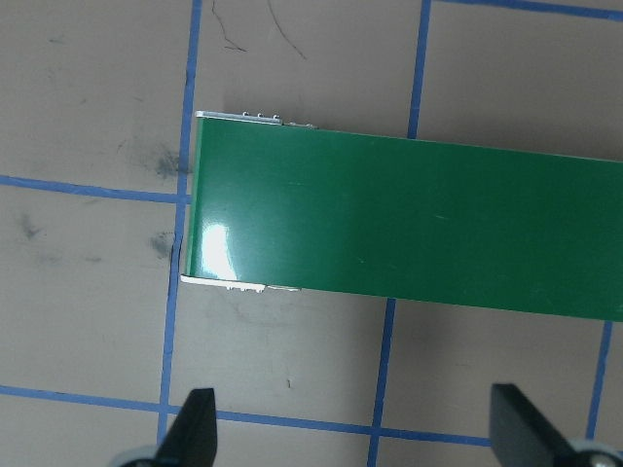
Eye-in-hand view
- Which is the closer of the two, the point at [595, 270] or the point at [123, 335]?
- The point at [595, 270].
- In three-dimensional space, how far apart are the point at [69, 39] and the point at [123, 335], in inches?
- Approx. 12.9 in.
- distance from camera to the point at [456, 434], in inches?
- Approx. 20.0 in.
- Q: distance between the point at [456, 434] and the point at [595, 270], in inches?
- Approx. 9.2 in.
